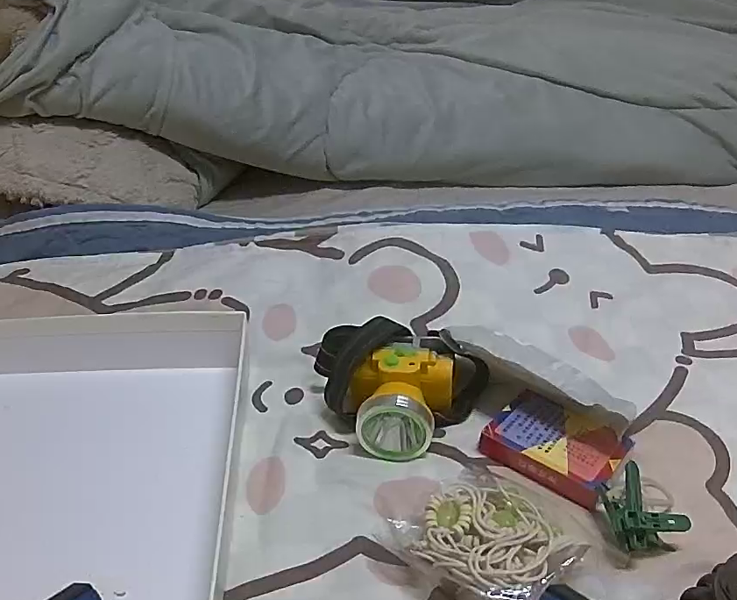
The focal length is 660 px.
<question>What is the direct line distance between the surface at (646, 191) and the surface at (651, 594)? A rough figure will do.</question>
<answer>0.57 m</answer>
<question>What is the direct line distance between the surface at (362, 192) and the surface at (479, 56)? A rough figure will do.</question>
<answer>0.24 m</answer>
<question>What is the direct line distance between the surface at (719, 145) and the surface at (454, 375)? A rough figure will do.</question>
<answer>0.60 m</answer>
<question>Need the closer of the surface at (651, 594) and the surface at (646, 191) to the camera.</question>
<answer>the surface at (651, 594)</answer>
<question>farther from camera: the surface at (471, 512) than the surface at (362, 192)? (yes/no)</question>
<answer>no</answer>
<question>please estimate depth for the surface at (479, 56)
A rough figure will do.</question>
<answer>0.79 m</answer>
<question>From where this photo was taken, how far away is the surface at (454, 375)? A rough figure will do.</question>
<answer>0.45 m</answer>
